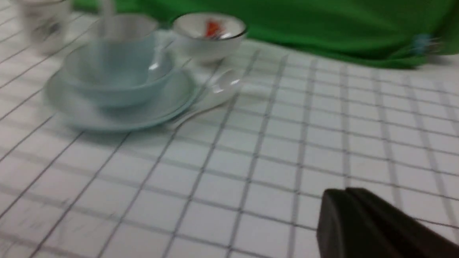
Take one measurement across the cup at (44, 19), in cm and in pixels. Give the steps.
Physical size ≈ 7.0 cm
Endpoints: (22, 26), (70, 11)
Size in the image = √((70 - 22)² + (26 - 11)²) = 50 px
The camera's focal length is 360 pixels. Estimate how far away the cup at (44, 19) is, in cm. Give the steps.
Depth = focal length × physical size / size in the image = 360 × 7.0 / 50 = 50.4 cm
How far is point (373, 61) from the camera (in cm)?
58.6
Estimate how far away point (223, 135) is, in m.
0.410
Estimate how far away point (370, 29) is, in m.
0.571
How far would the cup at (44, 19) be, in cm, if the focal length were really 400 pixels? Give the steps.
Depth = focal length × physical size / size in the image = 400 × 7.0 / 50 = 56.0 cm
